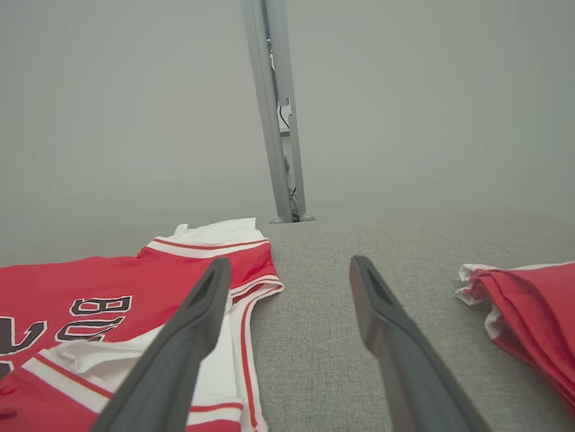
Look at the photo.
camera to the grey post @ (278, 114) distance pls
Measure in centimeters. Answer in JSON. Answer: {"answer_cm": 64.8}
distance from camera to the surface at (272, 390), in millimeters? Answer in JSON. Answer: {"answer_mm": 182}
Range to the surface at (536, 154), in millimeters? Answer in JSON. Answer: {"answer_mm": 627}
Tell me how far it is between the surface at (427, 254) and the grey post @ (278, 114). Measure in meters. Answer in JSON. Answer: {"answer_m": 0.458}
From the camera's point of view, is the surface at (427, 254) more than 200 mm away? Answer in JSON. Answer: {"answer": true}
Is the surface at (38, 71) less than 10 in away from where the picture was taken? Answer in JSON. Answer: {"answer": false}
